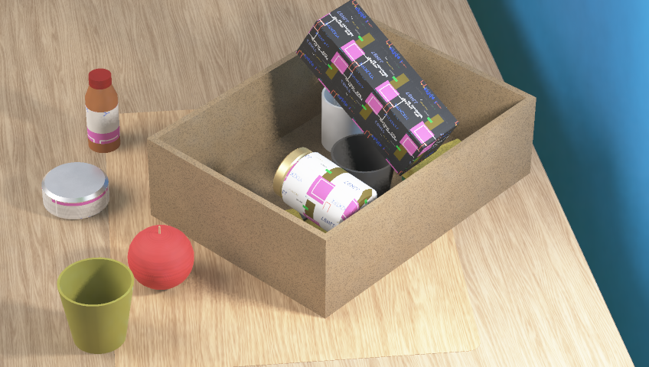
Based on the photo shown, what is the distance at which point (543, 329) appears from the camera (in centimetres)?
252.3

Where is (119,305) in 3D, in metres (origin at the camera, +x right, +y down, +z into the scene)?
(-0.237, 0.141, 2.437)

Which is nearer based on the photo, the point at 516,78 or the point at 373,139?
the point at 373,139

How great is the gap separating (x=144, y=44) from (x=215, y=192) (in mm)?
502

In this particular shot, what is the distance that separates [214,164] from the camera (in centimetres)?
273.9

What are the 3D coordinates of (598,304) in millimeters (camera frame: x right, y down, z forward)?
(332, 147, 2561)

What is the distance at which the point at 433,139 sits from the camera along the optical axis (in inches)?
101.92

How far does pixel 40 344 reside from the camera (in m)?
2.496

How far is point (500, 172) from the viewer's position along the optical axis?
2.712 meters

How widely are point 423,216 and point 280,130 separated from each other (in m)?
0.297

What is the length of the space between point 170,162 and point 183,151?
6.6 centimetres

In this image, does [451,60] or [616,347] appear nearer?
[616,347]

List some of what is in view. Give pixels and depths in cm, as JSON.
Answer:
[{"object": "bottle", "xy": [102, 112], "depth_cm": 276.4}, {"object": "box", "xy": [376, 86], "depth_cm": 259.6}]

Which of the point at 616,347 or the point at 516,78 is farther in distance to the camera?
the point at 516,78

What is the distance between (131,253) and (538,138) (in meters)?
0.815

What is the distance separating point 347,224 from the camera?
2488 mm

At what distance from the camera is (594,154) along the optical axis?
2.848 meters

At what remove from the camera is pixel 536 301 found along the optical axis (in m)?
2.565
